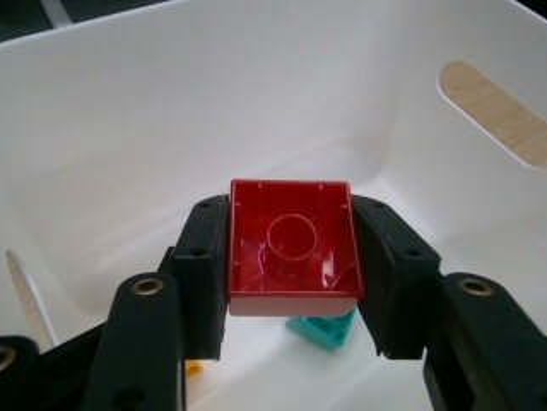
camera depth of the teal brick at (323,329) ... 21.3 cm.
the red brick at (293,249) depth ... 9.6 cm.
distance from camera to the surface at (164,208) ... 24.3 cm.
the surface at (286,329) camera range ... 22.9 cm.
viewer distance to the surface at (77,355) ... 6.1 cm.
